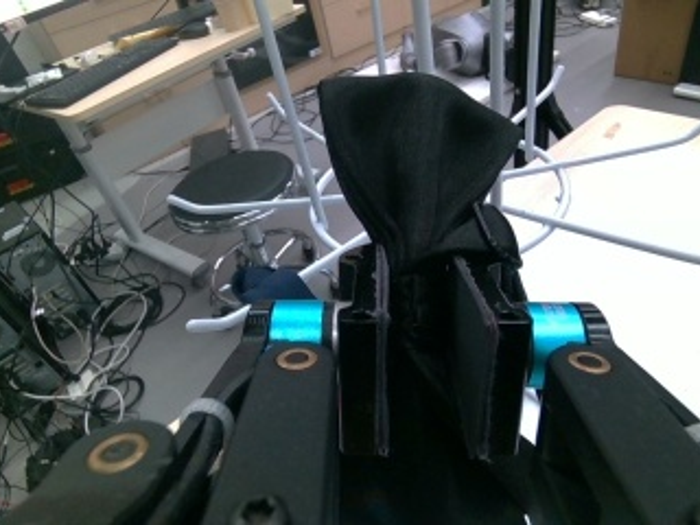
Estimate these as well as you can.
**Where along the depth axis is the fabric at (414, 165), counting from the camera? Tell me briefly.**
8 cm from the camera.

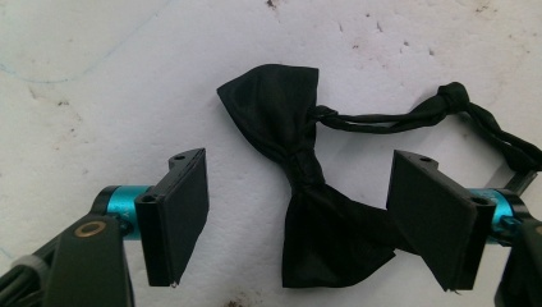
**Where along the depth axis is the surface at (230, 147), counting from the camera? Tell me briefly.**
13 cm from the camera.

